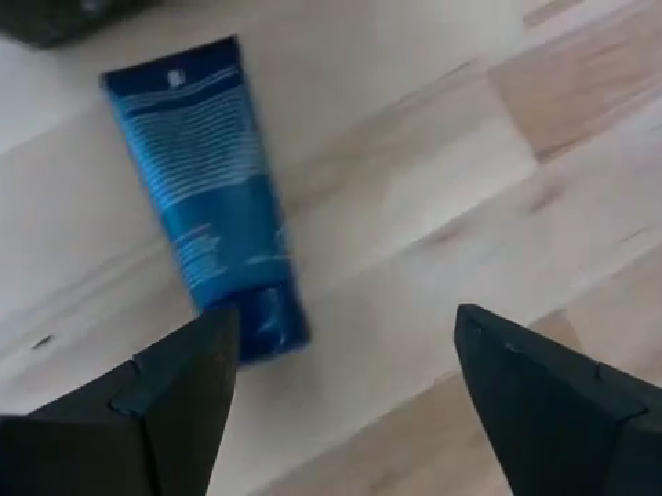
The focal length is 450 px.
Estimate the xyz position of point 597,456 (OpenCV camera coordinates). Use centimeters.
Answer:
(3.6, 2.8, 6.2)

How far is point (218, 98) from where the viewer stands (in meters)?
0.134

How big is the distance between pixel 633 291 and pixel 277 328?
128 millimetres

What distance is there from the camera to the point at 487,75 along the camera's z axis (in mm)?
160

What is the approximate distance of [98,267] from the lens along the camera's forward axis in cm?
14.2

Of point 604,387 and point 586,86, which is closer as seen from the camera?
point 604,387

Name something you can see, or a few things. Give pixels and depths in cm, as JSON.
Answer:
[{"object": "blue tube", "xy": [206, 193], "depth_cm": 12.8}]

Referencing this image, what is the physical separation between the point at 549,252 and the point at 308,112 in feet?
0.319

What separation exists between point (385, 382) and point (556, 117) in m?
0.111

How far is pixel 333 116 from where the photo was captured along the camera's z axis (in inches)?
6.03

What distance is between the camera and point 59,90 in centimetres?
14.3

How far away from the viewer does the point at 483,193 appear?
0.519 feet

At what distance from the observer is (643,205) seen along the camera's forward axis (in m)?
0.165

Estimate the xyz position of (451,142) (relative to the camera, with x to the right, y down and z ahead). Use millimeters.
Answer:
(42, -37, 158)

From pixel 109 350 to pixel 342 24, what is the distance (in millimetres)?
136

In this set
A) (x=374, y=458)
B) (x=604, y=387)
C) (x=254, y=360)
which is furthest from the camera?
(x=374, y=458)

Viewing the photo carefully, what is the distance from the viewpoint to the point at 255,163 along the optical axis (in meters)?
0.134

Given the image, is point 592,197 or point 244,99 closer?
point 244,99
